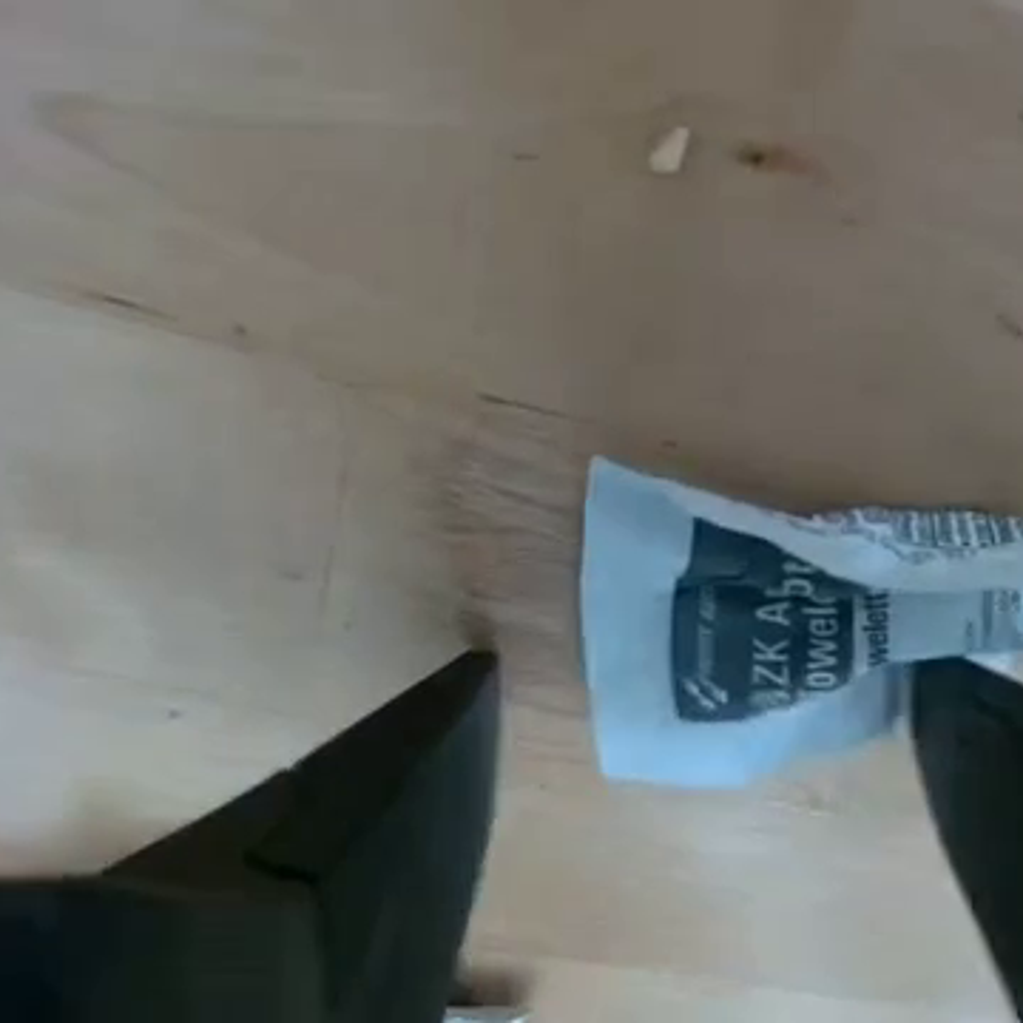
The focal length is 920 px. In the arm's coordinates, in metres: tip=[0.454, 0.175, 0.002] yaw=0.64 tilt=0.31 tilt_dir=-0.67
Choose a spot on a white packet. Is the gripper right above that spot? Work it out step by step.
White packet: pixel (762, 612)
Spot straight below the gripper: (700, 681)
Offset right in the picture ≈ 0.005 m
Offset up in the picture ≈ 0.018 m
Picture right, in the arm's axes = (cos(yaw), sin(yaw)) = (cos(0.64), sin(0.64)) = (0.802, 0.597)
Picture up, in the arm's axes = (-sin(yaw), cos(yaw)) = (-0.597, 0.802)
Move = offset right × picture right + offset up × picture up = 0.005 × (0.802, 0.597) + 0.018 × (-0.597, 0.802) = (-0.007, 0.017) m
Goal = tip + move = (0.454, 0.175) + (-0.007, 0.017) = (0.447, 0.192) m
Distance to move = √((-0.007)² + 0.017²) = 0.018 m
Lined up (within 0.02 m)? 0.018 < 0.02, so yes
